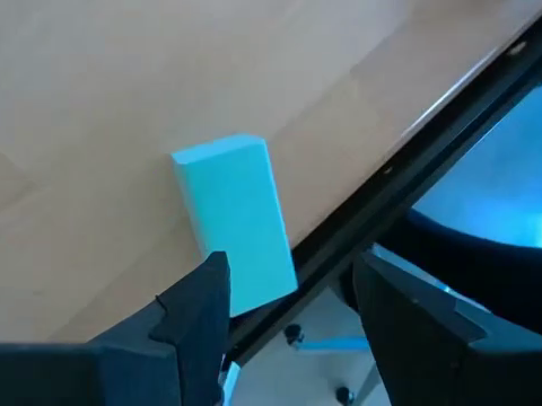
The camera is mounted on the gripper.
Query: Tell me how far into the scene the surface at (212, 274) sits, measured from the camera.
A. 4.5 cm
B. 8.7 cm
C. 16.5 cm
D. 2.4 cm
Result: B
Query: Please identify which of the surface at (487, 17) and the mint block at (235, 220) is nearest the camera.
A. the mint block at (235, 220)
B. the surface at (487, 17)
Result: A
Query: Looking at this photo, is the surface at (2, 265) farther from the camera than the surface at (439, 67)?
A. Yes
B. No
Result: B
